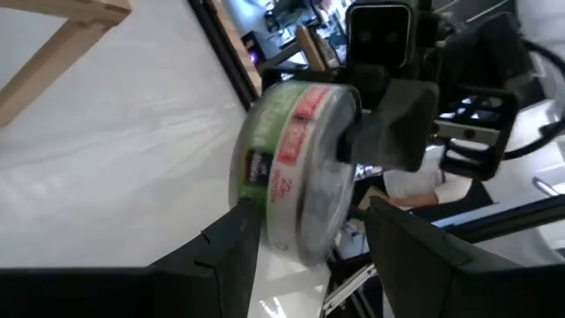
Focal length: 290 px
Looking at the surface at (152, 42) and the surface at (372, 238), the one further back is the surface at (152, 42).
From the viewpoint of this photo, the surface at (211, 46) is 75.3 centimeters away.
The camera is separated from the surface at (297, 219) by 11.9 centimeters.
